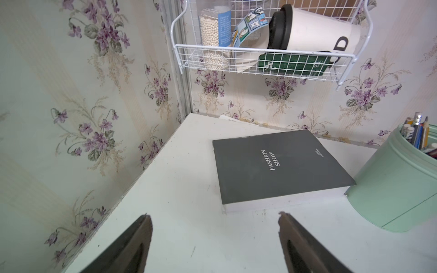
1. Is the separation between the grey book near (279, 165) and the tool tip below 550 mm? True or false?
True.
